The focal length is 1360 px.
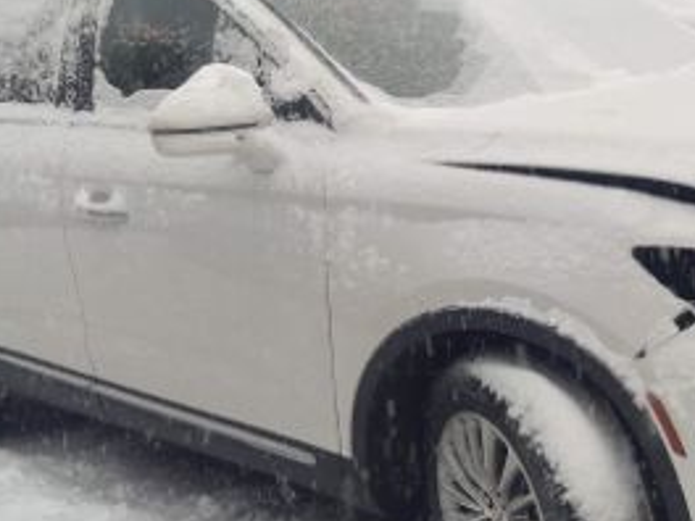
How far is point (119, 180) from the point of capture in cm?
402

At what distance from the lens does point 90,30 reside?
4327mm

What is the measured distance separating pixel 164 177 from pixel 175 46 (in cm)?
43

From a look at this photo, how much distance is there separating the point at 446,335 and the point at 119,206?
126 cm

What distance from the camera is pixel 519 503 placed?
302cm

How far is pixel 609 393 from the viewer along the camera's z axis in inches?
109

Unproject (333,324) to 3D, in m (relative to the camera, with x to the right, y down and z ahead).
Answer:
(-0.03, 0.16, 3.37)

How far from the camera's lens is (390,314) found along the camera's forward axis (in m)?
3.21

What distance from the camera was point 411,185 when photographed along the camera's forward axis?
320cm

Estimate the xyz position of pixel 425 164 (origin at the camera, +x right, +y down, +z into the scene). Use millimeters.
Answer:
(184, -225, 3200)

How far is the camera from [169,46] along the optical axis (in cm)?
405

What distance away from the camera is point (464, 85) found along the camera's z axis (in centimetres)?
355

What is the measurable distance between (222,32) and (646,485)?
1.79 meters

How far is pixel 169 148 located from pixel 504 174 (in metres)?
0.84

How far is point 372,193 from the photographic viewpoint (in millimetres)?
3271

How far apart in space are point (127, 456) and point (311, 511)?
955 mm

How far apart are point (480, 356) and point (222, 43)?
128 centimetres

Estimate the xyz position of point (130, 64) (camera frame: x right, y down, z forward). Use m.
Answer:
(-0.65, -0.59, 4.19)
